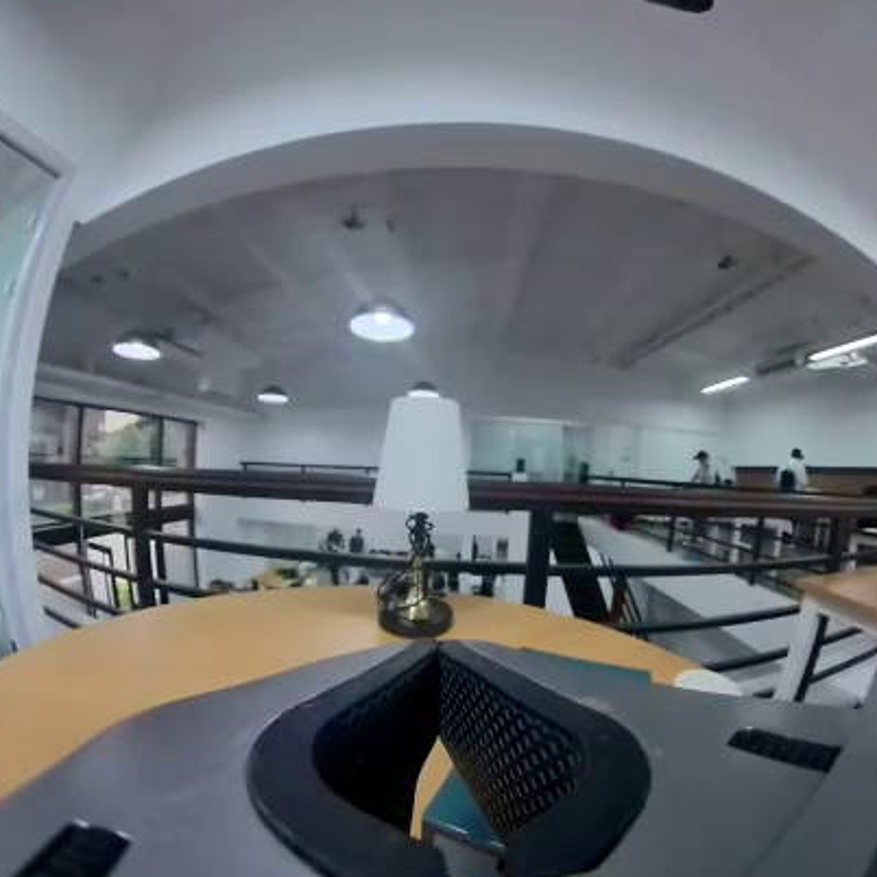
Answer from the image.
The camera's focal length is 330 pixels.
**Question:** Does the white shade @ 424,476 fit in 0.07 metres of space side to side?
**Answer:** No.

**Question:** Checking: how far is the white shade @ 424,476 from my camera right now?
**Answer:** Approximately 0.464 metres.

**Question:** From this vantage point, how far off is the railing @ 670,511?
**Answer:** Approximately 0.779 metres.

